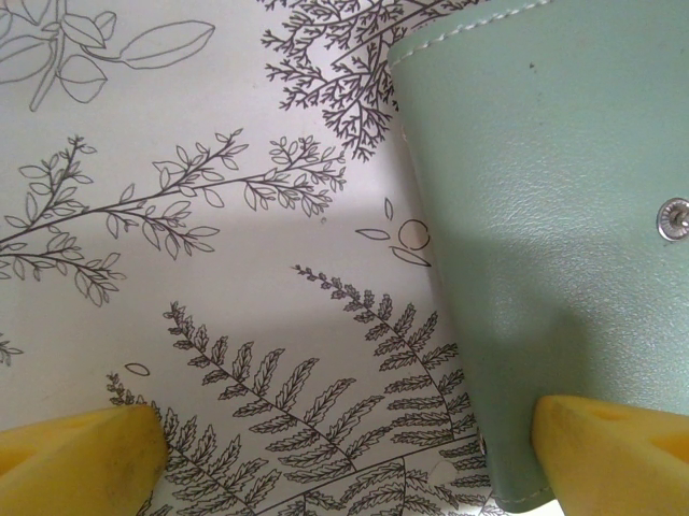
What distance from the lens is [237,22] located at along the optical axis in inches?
3.58

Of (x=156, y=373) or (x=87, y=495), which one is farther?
(x=156, y=373)

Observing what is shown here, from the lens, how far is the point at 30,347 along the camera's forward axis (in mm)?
87

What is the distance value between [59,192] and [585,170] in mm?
108

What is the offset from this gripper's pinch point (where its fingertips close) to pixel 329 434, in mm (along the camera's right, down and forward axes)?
(-6, 6, 3)

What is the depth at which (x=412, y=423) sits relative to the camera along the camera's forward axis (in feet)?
0.33

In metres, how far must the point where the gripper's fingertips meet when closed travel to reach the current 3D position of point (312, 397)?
0.01

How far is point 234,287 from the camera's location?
0.09 metres

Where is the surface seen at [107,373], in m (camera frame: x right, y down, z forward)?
(-0.052, 0.025, 0.090)

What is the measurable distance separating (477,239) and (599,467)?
0.154 ft

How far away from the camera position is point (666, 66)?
0.269 feet

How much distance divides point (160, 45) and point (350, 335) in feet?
0.25

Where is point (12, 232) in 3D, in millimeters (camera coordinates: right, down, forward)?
(-70, -5, 86)

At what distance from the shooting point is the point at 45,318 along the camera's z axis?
0.09m

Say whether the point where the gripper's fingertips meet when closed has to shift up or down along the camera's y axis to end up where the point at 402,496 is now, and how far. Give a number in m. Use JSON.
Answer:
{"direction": "down", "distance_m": 0.023}

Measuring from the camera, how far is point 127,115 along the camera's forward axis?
88mm

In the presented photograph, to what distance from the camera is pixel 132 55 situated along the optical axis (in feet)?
0.29

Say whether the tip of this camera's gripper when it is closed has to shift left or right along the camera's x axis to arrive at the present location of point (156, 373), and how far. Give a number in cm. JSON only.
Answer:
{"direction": "left", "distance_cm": 4.4}

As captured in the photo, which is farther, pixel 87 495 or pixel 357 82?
pixel 357 82

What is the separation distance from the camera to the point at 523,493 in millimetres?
94

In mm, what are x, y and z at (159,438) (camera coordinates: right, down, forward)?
(-41, 39, 91)

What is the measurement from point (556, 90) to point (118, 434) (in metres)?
0.11

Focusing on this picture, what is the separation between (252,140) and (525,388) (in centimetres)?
8.0

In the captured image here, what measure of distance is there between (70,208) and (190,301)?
31 mm
